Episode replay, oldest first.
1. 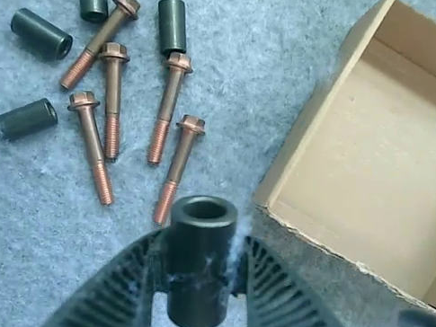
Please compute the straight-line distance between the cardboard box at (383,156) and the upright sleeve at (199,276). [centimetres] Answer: 22.3 cm
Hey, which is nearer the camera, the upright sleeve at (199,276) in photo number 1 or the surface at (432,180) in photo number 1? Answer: the upright sleeve at (199,276) in photo number 1
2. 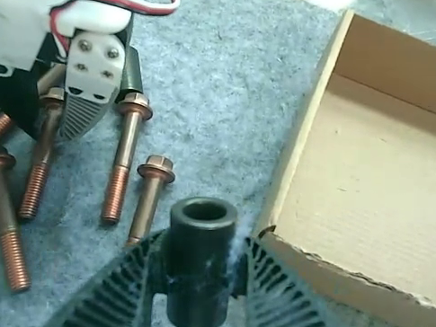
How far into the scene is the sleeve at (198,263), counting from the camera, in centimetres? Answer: 10.6 cm
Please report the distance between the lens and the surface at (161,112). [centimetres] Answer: 24.7 cm
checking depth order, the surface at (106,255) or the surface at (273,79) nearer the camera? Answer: the surface at (106,255)
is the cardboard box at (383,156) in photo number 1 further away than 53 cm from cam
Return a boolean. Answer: false
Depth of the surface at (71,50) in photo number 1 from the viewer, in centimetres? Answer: 27.6 cm
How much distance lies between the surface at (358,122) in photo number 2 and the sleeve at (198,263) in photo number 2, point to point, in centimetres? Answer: 19.3 cm
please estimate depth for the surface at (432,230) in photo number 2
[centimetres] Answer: 23.3 cm
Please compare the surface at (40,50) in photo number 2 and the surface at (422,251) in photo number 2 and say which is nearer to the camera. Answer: the surface at (40,50) in photo number 2
